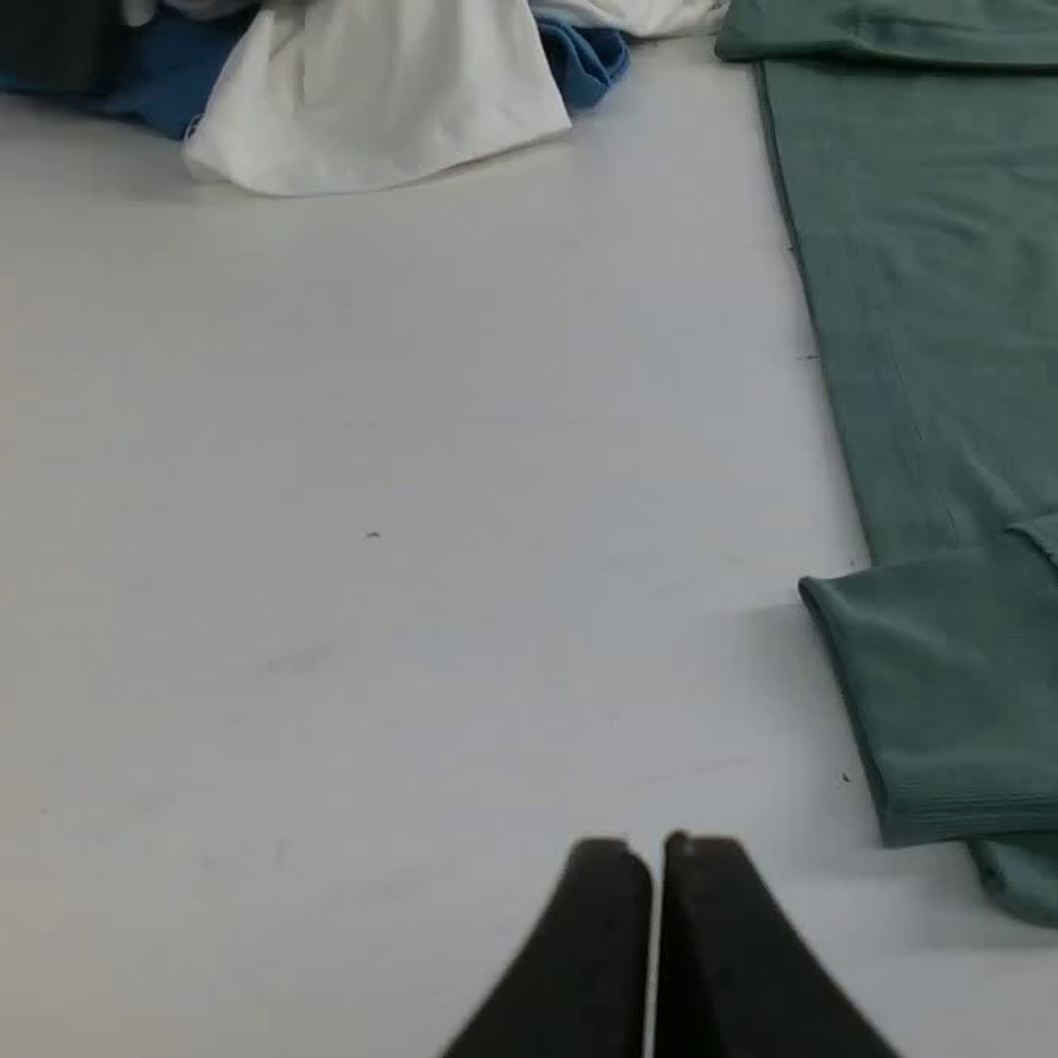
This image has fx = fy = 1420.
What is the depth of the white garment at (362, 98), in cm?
52.9
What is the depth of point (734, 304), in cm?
45.1
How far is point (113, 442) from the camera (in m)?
0.411
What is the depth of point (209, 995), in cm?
26.6
